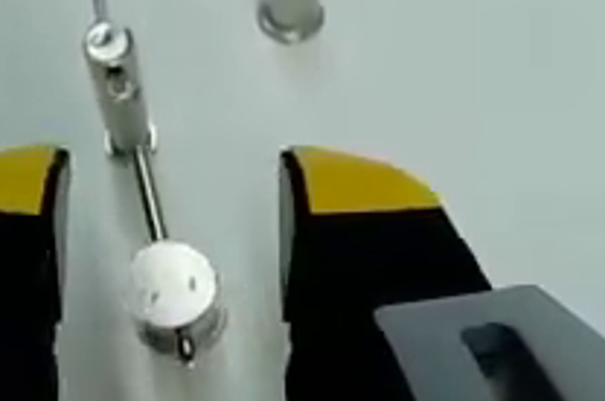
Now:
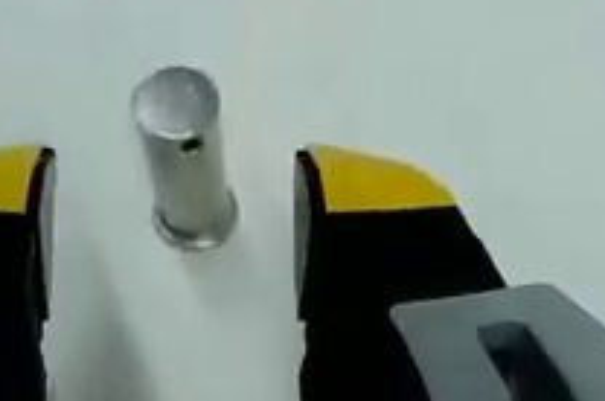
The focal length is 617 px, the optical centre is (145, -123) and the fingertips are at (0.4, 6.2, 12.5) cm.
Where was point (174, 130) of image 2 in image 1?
out of view
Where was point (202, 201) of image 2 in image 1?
out of view
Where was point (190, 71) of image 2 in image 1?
out of view
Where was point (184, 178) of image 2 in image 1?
out of view
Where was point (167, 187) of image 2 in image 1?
out of view
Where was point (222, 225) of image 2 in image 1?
[309, 25]
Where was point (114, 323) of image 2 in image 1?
[208, 99]
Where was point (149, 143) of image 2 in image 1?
out of view
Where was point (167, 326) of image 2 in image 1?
[254, 106]
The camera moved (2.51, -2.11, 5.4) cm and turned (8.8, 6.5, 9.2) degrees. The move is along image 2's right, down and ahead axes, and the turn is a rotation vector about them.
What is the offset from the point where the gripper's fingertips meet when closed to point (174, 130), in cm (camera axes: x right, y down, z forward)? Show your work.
Match in image 1: out of view, so can't triangulate
Estimated depth ~ 12.5 cm
Right of the camera ~ 0.6 cm
Down from the camera ~ 5.5 cm
From the fingertips = (right, down, depth) - fingertips = (0.6, 5.5, 12.5) - (0.4, 6.2, 12.5) = (0.2, -0.7, 0.0) cm
If I closed now, would that point be between the fingertips? yes
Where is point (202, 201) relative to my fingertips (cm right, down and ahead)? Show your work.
Match in image 1: out of view, so can't triangulate
Estimated depth ~ 14.3 cm
Right of the camera ~ 1.5 cm
Down from the camera ~ 8.4 cm
From the fingertips = (right, down, depth) - fingertips = (1.5, 8.4, 14.3) - (0.4, 6.2, 12.5) = (1.1, 2.2, 1.8) cm
If I closed now, would that point be between the fingertips? no
